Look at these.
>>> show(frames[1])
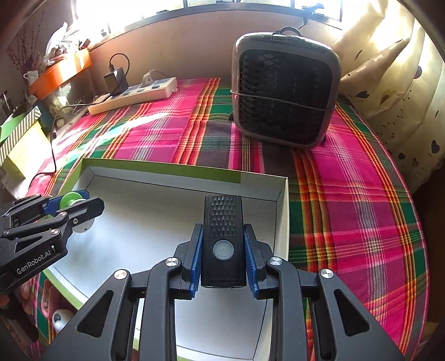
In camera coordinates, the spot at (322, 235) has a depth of 13.2 centimetres.
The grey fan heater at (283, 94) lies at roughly 14.4 centimetres from the camera.
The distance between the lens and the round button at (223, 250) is 9.9 centimetres.
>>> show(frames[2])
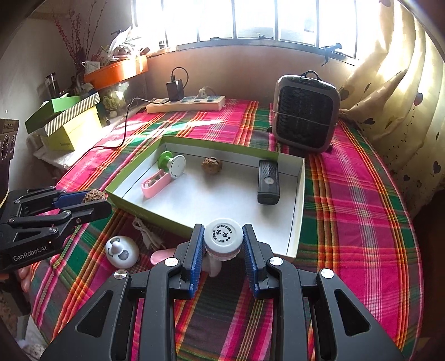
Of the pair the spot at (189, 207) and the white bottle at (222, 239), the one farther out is the spot at (189, 207).
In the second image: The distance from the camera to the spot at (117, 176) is 21.2 centimetres.
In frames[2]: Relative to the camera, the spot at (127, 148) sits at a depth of 33.9 centimetres.
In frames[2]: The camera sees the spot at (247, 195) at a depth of 22.1 centimetres.
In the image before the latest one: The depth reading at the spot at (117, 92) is 31.9 centimetres.
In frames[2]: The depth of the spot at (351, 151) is 29.4 centimetres.
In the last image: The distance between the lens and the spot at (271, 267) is 7.4 centimetres.
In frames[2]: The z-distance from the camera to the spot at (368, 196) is 20.4 centimetres.
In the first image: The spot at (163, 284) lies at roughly 6.2 centimetres from the camera.
